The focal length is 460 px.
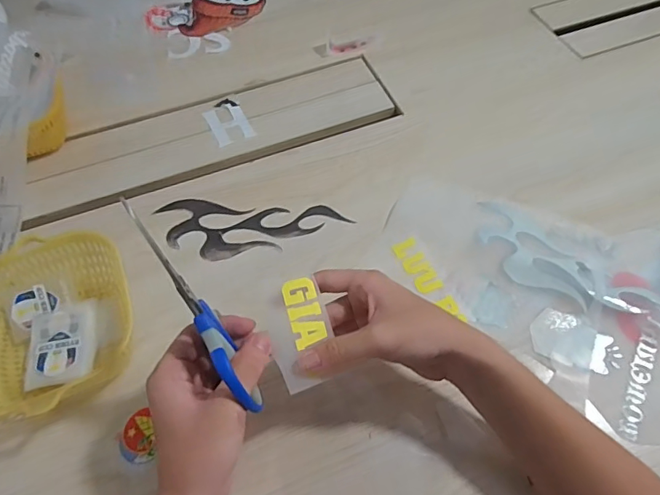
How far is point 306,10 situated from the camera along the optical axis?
31.84 inches

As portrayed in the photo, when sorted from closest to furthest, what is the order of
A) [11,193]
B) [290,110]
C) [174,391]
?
1. [174,391]
2. [11,193]
3. [290,110]

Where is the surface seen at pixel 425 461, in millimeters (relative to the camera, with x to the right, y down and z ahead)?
(88, 195, 419)

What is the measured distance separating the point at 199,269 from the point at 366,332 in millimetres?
247

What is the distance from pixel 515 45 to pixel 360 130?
12.29 inches

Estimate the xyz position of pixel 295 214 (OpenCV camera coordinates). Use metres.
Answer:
(-0.042, -0.041, 0.575)

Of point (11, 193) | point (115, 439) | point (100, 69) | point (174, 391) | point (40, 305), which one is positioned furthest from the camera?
point (100, 69)

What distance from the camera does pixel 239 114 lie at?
2.243ft

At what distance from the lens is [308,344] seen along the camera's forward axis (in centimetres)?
38.2

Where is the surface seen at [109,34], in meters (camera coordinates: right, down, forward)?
(-0.382, -0.369, 0.815)

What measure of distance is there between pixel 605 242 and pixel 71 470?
0.598 metres

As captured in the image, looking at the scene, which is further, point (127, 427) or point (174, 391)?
point (127, 427)

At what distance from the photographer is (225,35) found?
79.0 centimetres

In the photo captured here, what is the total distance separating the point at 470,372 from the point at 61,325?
405 mm

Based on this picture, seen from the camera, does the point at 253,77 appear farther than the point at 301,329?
Yes

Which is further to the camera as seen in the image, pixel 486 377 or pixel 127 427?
pixel 127 427

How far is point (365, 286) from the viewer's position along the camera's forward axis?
1.281ft

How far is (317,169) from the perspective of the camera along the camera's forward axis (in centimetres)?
60.9

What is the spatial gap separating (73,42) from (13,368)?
57.6 centimetres

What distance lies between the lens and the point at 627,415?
42.4 cm

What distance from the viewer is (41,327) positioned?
48.5cm

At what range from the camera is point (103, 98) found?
2.342 feet

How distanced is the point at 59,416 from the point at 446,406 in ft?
1.229
